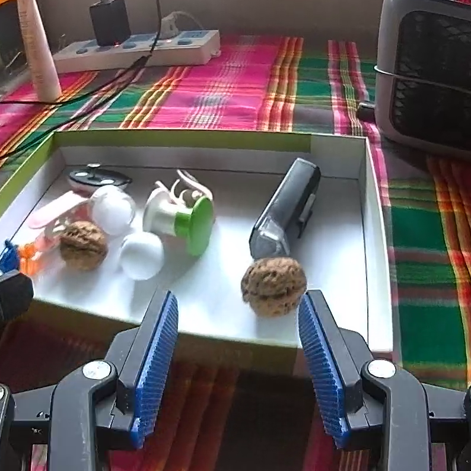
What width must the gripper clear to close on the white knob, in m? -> 0.025 meters.
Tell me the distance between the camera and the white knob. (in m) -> 0.188 meters.
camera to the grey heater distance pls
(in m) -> 0.210 meters.
